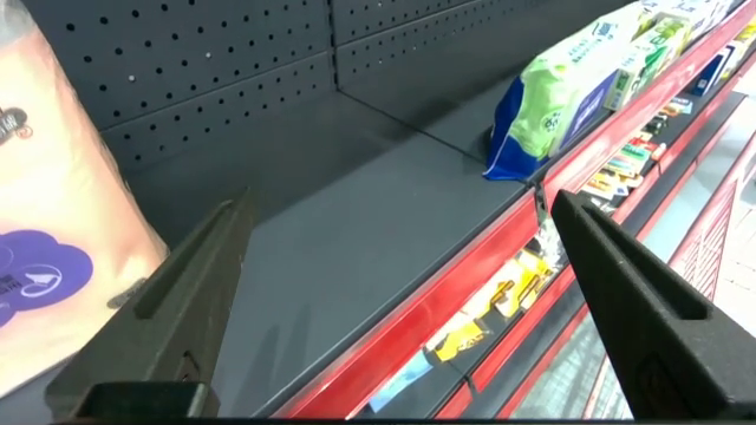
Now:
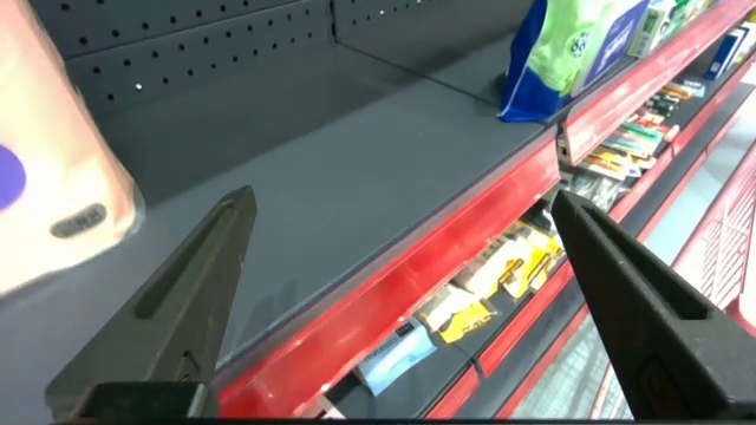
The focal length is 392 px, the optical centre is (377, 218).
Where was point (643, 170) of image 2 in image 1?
[630, 189]
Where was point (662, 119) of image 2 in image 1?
[650, 137]
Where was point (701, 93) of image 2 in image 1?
[688, 110]
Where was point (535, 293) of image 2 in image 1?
[525, 312]
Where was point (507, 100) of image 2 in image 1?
[492, 161]
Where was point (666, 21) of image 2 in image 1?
[637, 80]
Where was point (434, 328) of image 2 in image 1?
[430, 348]
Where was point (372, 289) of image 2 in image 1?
[374, 347]
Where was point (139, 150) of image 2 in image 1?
[167, 210]
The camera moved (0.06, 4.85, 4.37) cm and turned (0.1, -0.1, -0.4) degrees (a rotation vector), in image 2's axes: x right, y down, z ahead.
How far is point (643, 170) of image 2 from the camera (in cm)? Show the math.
Same point in image 1: (630, 189)
Lens distortion: small
With the camera's turn undone = (630, 189) rotated by (-0.1, 0.1, 0.4) degrees = (631, 191)
Disparity in y = 191 - 170 = 21 px
Pixels from centre = 191 - 218 = -27 px
Depth = (focal length * move down - pixels from centre * move ahead) / disparity = (392 * 4.85 - (-27) * 4.37) / 21 = (1901.2 - (-117.99)) / 21 = 2019.19 / 21 = 96.2 cm
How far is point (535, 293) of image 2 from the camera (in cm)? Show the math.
Same point in image 1: (525, 312)
Lens distortion: small
With the camera's turn undone = (525, 312) rotated by (-0.1, 0.1, 0.4) degrees = (525, 314)
Disparity in y = 314 - 293 = 21 px
Pixels from centre = 314 - 218 = 96 px
Depth = (focal length * move down - pixels from centre * move ahead) / disparity = (392 * 4.85 - 96 * 4.37) / 21 = (1901.2 - 419.52) / 21 = 1481.68 / 21 = 70.6 cm
